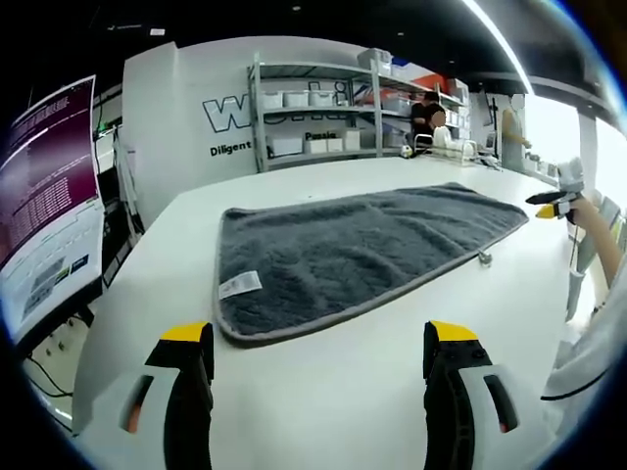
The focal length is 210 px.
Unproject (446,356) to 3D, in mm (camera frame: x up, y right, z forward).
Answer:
(-53, 56, 65)

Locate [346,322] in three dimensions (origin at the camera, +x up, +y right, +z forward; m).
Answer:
(-0.084, 0.028, 0.184)

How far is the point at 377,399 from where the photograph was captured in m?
0.11

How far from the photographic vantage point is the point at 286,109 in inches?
75.95

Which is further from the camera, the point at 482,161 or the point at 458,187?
the point at 482,161

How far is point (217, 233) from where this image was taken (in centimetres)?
39.1

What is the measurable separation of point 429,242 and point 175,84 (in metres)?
2.95

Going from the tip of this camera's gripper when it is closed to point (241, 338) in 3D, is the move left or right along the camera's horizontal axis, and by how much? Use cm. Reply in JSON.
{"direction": "left", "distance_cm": 6.5}

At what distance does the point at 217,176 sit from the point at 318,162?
1.37 m

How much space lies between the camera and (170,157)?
1947mm

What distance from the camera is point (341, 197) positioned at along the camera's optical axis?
0.52m

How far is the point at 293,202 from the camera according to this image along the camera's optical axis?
1.719 ft

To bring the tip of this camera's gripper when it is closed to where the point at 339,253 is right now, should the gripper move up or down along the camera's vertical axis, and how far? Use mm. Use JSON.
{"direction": "up", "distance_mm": 26}

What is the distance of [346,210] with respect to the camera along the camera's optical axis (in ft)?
1.33

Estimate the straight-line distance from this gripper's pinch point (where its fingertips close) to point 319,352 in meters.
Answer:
0.06

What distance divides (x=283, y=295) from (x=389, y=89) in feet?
13.22

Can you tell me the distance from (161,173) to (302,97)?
1.95m

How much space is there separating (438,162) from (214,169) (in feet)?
7.99

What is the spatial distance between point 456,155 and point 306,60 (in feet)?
8.32

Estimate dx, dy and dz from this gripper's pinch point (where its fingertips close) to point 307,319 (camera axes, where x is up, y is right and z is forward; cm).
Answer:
(-2.9, -0.7, 5.8)

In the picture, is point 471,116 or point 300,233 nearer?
point 300,233

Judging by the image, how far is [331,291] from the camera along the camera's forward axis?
216mm

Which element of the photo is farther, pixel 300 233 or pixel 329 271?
pixel 300 233

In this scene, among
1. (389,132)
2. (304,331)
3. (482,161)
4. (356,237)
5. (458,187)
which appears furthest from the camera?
(389,132)

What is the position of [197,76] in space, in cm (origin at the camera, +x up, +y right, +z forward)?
(196.9, -149.5, 169.3)

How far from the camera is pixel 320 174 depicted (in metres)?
0.82

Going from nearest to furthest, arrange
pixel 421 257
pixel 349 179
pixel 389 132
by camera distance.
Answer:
pixel 421 257 → pixel 349 179 → pixel 389 132
